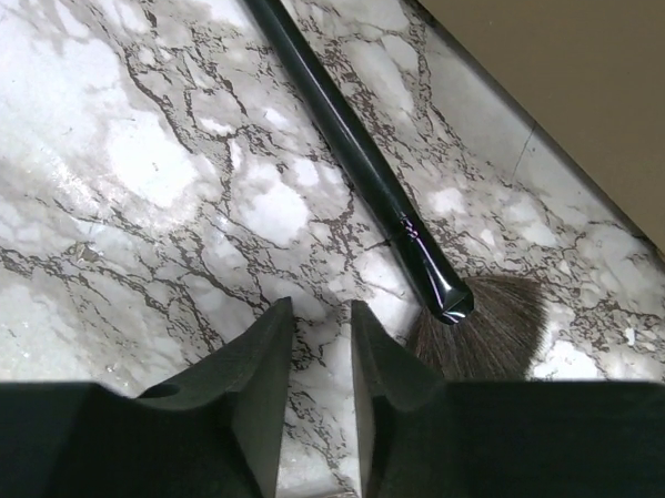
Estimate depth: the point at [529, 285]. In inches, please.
7.2 inches
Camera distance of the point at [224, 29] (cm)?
15.3 centimetres
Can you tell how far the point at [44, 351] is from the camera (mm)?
133 millimetres
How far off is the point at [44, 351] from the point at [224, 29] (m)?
0.121 metres
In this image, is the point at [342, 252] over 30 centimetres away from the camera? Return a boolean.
False
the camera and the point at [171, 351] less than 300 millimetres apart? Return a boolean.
True
